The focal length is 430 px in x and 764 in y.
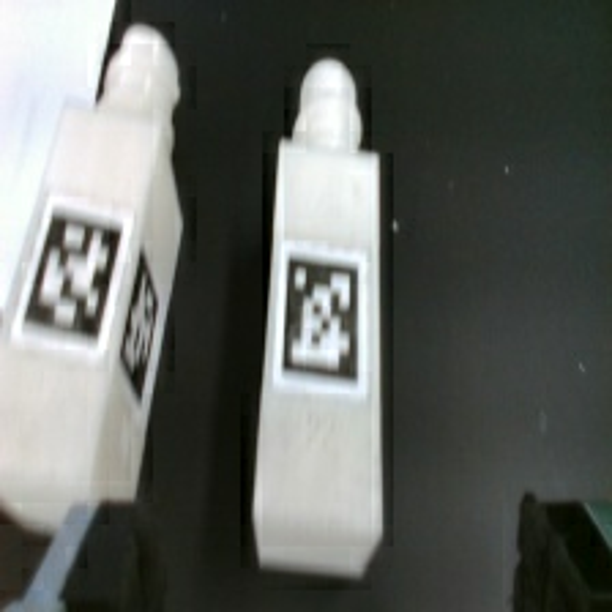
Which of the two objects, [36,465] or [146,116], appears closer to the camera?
[36,465]

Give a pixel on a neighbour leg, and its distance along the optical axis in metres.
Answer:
(96, 274), 0.114 metres

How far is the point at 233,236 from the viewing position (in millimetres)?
154

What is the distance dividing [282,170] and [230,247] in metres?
0.036

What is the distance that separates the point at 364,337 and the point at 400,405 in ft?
0.123

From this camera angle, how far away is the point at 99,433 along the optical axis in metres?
0.106

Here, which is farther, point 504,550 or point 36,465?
point 504,550

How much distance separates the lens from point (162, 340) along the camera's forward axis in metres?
0.143

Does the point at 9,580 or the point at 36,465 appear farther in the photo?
the point at 9,580

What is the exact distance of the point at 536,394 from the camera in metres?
0.146

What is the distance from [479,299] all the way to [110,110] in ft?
0.413

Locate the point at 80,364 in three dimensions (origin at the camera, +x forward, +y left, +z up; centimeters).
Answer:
(10.7, 5.7, -0.9)

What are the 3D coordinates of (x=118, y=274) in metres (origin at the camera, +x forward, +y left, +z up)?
(0.114, 0.050, 0.004)

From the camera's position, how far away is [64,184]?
0.394 feet

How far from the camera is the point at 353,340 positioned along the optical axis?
11.1 centimetres

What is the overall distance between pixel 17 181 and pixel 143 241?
0.067 meters

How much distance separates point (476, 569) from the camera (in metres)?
0.130

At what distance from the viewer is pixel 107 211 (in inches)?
4.65
